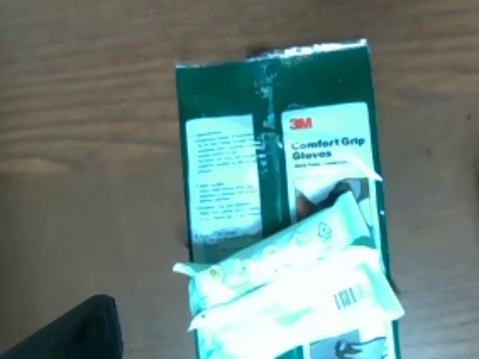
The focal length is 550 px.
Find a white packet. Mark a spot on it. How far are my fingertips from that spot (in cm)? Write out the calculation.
Where the fingertips would meet: at (306, 327), depth ≈ 9.5 cm
White packet: at (325, 298), depth ≈ 34.5 cm
Forward = object depth - fingertip depth = 34.5 - 9.5 = 25.0 cm
Right of the fingertips ≈ 0.9 cm
Down from the fingertips ≈ 7.0 cm
Total distance = sqrt(forward^2 + right^2 + down^2) = sqrt(25.0^2 + 0.9^2 + 7.0^2) = 26.0 cm
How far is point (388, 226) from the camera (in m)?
0.381
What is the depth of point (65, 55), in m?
0.407
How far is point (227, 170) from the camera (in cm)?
37.8
